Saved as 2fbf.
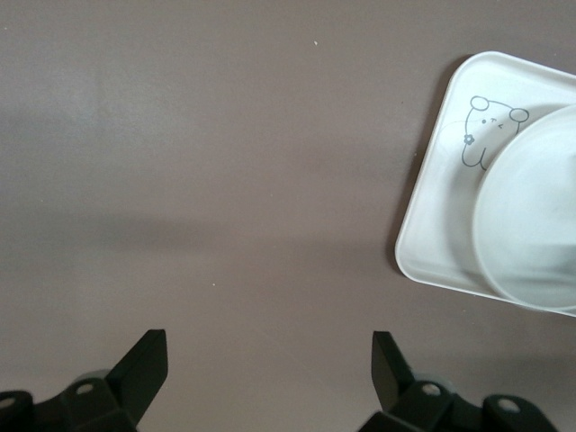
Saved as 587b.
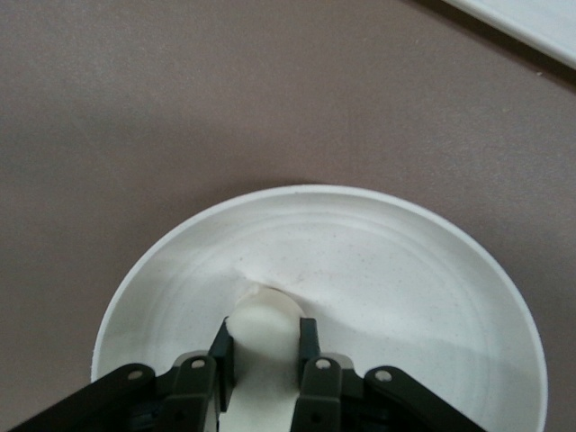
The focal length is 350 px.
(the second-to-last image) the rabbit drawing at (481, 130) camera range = 329 mm
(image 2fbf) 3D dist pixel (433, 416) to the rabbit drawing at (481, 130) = 308 mm
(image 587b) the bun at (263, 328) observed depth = 139 mm
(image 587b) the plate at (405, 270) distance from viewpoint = 160 mm
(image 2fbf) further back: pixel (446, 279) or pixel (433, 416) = pixel (446, 279)
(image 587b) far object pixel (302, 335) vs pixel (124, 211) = pixel (124, 211)
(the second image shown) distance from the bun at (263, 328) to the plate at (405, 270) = 70 mm
